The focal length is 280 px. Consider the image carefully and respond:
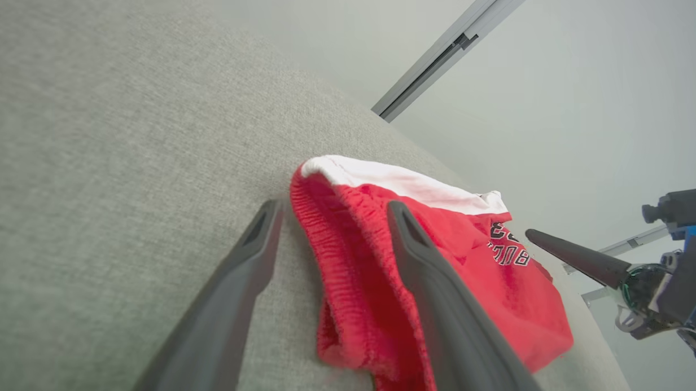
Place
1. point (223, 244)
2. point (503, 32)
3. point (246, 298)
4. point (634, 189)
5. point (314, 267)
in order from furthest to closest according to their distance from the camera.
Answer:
point (634, 189) > point (503, 32) > point (314, 267) > point (223, 244) > point (246, 298)

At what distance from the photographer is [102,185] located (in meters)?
0.10

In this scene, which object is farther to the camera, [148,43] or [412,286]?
[148,43]

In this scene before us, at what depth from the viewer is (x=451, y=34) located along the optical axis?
21.27 inches

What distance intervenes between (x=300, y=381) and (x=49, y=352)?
8.3cm

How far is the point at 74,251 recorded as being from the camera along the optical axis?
0.290 feet

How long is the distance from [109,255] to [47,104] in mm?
71

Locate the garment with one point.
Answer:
(490, 288)

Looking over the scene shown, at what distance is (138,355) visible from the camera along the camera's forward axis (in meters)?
0.09

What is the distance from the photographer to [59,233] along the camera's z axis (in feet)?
0.29

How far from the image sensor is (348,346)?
11.3 cm

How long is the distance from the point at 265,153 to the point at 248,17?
0.48 m

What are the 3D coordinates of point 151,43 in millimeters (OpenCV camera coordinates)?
(-118, -91, 159)

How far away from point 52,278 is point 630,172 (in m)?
1.14

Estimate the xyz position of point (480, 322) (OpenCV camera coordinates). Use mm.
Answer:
(29, 28, 62)

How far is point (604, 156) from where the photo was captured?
738mm

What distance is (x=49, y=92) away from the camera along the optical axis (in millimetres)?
107

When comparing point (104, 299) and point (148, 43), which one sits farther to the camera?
point (148, 43)
